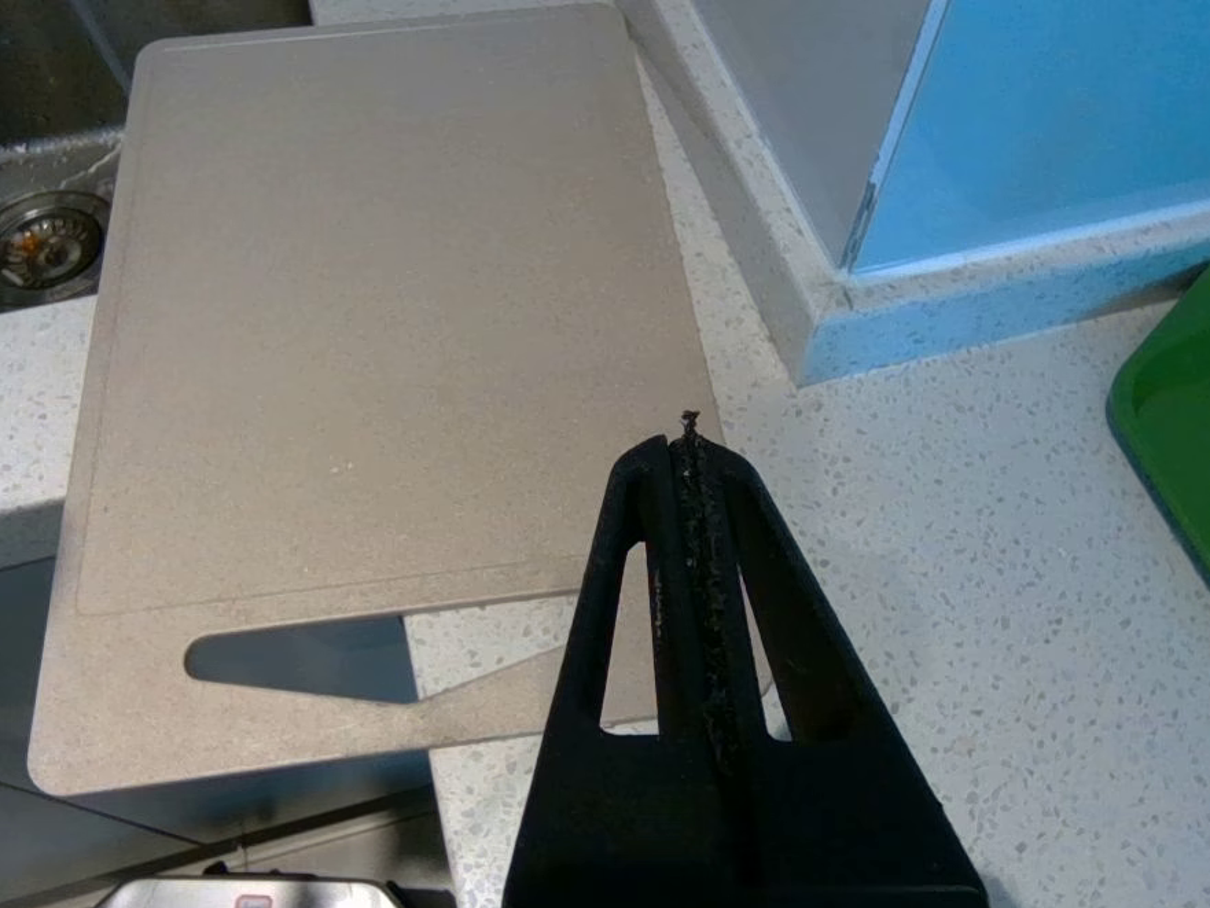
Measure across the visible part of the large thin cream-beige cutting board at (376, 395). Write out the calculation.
Actual span: about 24.9 cm
Opposite edges: (80, 420), (704, 368)
Span in pixels = sqrt((704 - 80)^2 + (420 - 368)^2) = 626 px
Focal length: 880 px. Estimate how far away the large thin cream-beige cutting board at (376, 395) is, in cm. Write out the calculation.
Depth = focal length * actual span / span in pixels = 880 * 24.9 / 626 = 35.0 cm
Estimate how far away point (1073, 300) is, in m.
0.34
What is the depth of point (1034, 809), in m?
0.27
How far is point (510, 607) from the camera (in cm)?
30.8
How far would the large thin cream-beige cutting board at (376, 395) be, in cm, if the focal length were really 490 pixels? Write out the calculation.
Depth = focal length * actual span / span in pixels = 490 * 24.9 / 626 = 19.5 cm
